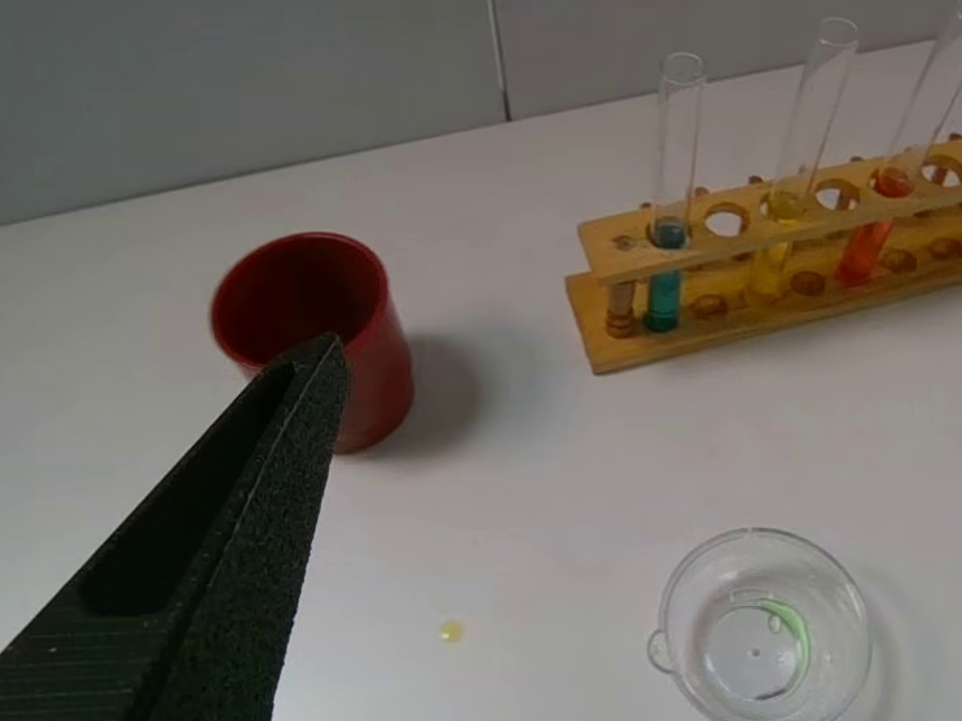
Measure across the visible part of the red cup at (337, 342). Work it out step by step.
Physical size ≈ 10.9 cm
Edge pixels: (250, 254), (407, 412)
Size in the image = √((407 - 250)² + (412 - 254)²) = 223 px
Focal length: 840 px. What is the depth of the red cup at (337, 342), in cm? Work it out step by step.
Distance from the camera = focal length × physical size / size in the image = 840 × 10.9 / 223 = 41.1 cm
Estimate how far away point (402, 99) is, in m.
0.545
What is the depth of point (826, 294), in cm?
48.2
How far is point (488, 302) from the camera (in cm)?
49.8
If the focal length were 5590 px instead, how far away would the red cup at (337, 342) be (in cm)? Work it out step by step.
Distance from the camera = focal length × physical size / size in the image = 5590 × 10.9 / 223 = 273.2 cm
